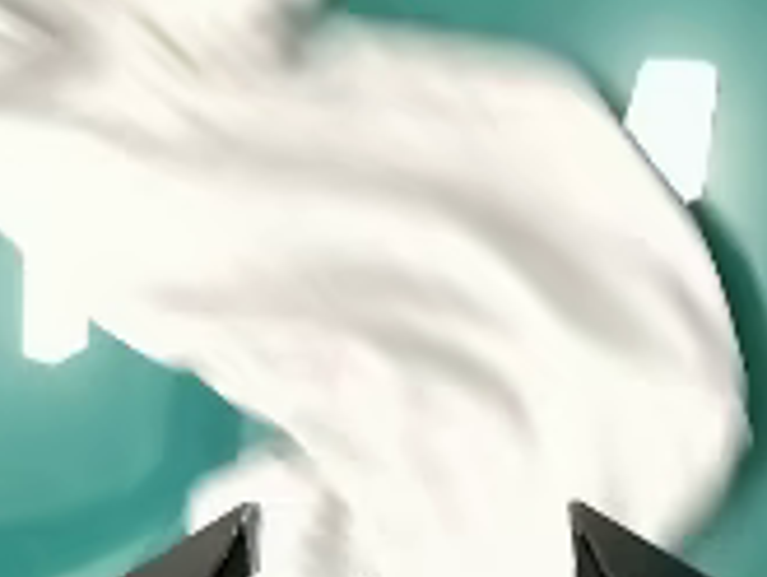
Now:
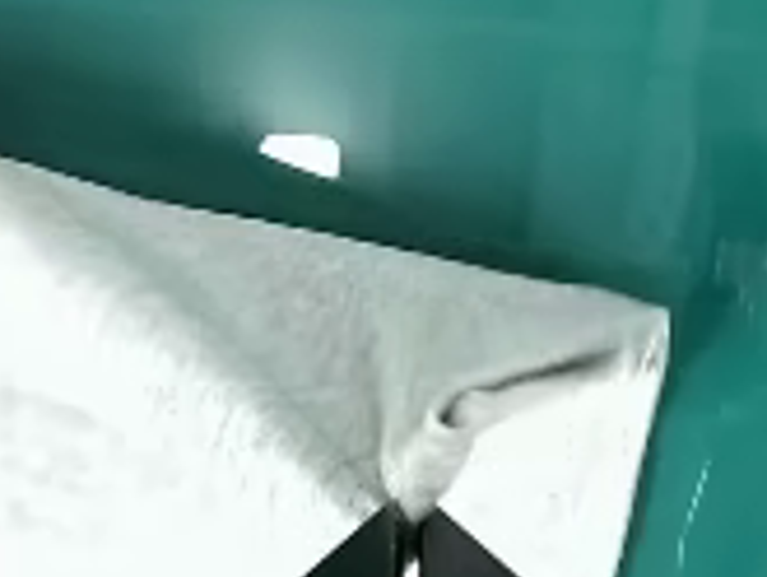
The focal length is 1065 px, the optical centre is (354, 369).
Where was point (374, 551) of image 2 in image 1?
on the gripper
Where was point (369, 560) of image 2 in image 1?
on the gripper
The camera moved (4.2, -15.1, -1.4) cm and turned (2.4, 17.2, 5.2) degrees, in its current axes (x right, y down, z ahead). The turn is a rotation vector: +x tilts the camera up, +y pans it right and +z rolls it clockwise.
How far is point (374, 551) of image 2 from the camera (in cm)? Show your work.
Same point in image 1: it moves with the camera, so can't triangulate
Depth ≈ 14.5 cm
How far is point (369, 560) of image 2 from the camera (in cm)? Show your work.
Same point in image 1: it moves with the camera, so can't triangulate
Depth ≈ 14.2 cm
